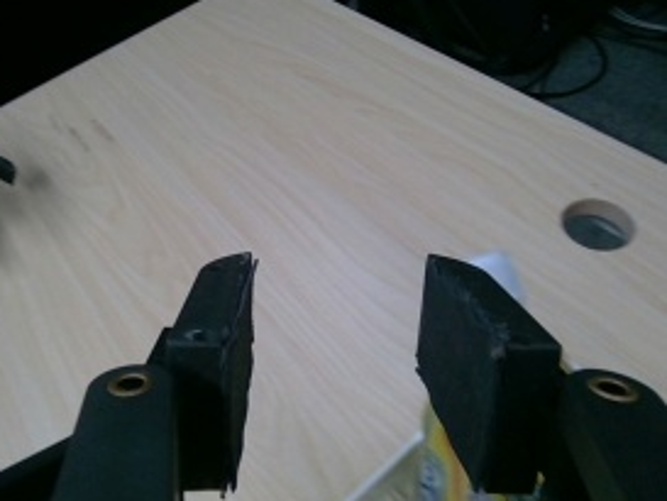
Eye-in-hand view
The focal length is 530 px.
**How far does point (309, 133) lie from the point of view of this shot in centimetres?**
49.8cm, roughly.

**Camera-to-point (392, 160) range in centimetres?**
Around 46.5cm.

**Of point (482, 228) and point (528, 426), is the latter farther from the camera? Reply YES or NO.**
NO.

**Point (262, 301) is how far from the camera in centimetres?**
About 39.2cm.

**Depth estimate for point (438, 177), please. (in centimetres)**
It's roughly 44.8cm from the lens.

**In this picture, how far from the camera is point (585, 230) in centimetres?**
Somewhere near 41.9cm.

